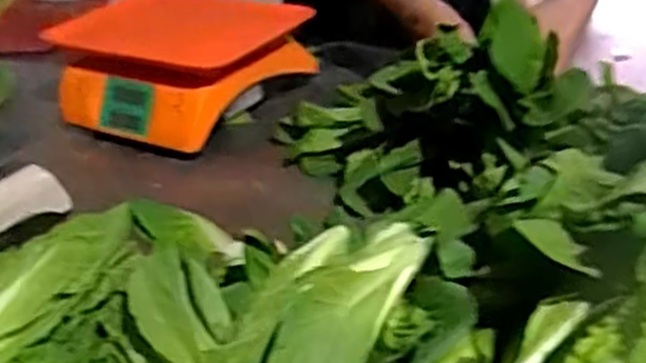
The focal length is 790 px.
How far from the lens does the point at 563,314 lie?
417 mm

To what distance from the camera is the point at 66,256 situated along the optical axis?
57.8cm

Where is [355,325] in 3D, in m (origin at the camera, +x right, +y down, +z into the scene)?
(0.018, 0.079, 0.430)

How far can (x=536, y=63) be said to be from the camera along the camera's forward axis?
744mm

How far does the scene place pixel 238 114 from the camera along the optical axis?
1180 millimetres

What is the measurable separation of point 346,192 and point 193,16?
0.456 meters

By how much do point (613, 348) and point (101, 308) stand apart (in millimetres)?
378

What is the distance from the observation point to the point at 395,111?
0.913 m

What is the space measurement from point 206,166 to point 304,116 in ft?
0.462

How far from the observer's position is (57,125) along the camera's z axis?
3.871 ft

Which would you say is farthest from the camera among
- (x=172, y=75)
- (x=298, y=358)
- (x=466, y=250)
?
(x=172, y=75)

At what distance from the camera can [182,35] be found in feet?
3.948

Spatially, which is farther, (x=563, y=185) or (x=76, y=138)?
(x=76, y=138)

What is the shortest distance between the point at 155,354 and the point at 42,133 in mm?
719

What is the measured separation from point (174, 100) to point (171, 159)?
77mm

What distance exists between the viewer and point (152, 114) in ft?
3.497

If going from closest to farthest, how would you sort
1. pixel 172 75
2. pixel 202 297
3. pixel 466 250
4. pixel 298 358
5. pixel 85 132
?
1. pixel 298 358
2. pixel 466 250
3. pixel 202 297
4. pixel 172 75
5. pixel 85 132

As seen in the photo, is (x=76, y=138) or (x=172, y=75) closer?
(x=172, y=75)

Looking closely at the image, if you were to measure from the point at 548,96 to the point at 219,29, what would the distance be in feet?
2.022

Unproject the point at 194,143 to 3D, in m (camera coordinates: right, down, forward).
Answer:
(-0.175, -0.052, 1.079)

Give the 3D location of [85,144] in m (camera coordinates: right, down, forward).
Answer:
(-0.335, -0.052, 1.115)

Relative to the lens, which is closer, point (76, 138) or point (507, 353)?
point (507, 353)

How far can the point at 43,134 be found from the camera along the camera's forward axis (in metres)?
1.173
